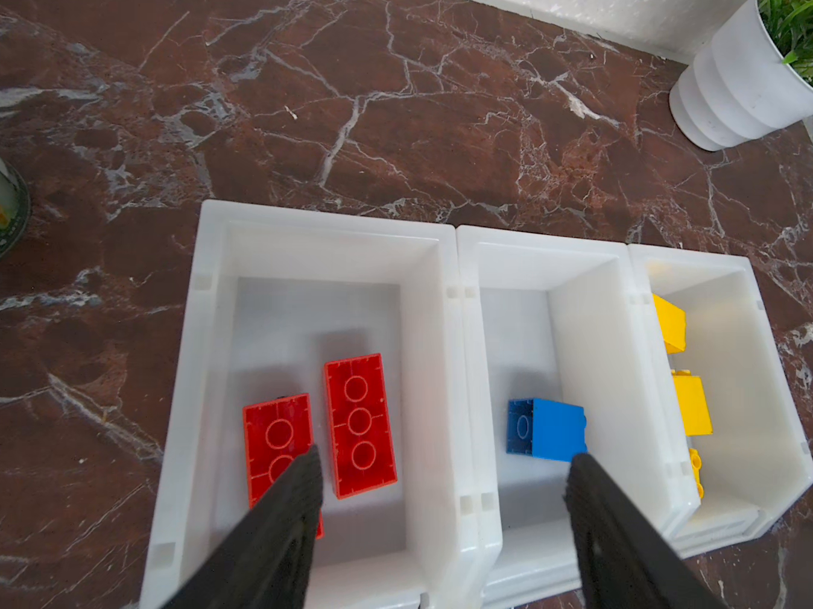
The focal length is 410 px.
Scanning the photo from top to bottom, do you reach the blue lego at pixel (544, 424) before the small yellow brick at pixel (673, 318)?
no
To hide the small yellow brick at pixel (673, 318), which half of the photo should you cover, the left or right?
right
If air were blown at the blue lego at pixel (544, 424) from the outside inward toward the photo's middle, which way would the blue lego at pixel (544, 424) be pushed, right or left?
left
